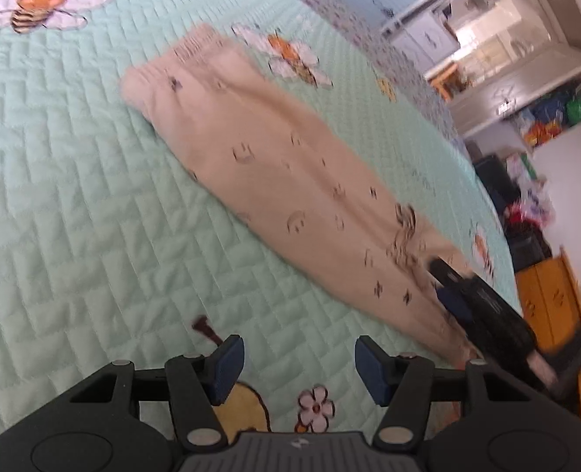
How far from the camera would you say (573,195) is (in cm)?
154.6

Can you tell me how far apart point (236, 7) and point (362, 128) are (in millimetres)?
265

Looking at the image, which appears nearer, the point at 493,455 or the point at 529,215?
the point at 493,455

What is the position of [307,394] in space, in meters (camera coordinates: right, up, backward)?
(0.010, -0.100, -0.187)

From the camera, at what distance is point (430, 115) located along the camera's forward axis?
0.933 m

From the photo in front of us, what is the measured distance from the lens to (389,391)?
0.095m

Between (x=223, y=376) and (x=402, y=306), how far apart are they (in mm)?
214

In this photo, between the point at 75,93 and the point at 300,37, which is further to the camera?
the point at 300,37

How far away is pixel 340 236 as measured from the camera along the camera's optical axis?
24.8 centimetres

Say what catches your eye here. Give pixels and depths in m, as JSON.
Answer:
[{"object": "quilt", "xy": [64, 228], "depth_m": 0.139}]

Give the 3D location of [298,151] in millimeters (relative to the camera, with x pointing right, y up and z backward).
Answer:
(7, 71, -267)

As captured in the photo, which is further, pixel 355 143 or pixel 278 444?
pixel 355 143

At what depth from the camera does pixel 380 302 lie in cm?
26.2

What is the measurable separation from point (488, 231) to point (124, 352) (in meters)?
0.857

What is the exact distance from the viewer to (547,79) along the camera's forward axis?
1.761m

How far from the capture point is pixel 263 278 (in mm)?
210

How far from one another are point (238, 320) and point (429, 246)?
0.263 metres

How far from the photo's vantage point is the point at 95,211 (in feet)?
0.511
